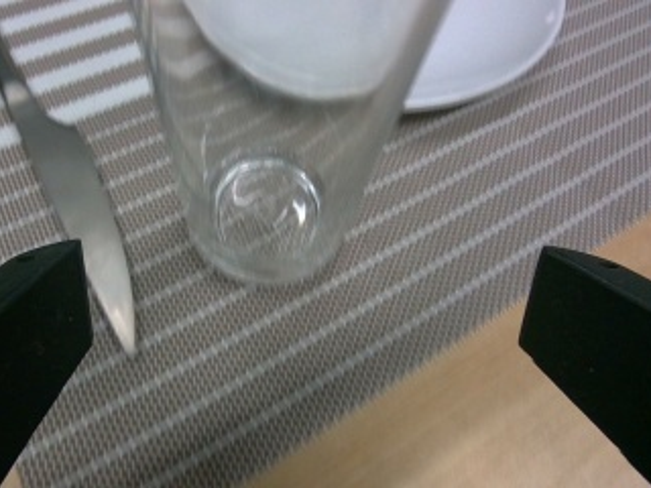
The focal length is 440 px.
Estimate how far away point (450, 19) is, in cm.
21.5
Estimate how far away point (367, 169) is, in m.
0.177
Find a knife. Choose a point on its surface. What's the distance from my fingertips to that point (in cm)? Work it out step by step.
Where the fingertips would meet: pixel (302, 273), depth ≈ 11.4 cm
Knife: pixel (55, 147), depth ≈ 17.3 cm
Forward = object depth − fingertip depth = 17.3 − 11.4 = 5.9 cm
Right of the fingertips ≈ -9.2 cm
Down from the fingertips ≈ -4.6 cm
Straight-line distance = √(forward² + right² + down²) = √(5.9² + (-9.2)² + (-4.6)²) = 11.9 cm
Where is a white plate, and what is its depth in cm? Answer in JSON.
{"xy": [493, 41], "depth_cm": 20.2}
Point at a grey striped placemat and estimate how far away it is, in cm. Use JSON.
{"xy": [536, 167], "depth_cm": 18.0}
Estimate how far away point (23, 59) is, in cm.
20.0
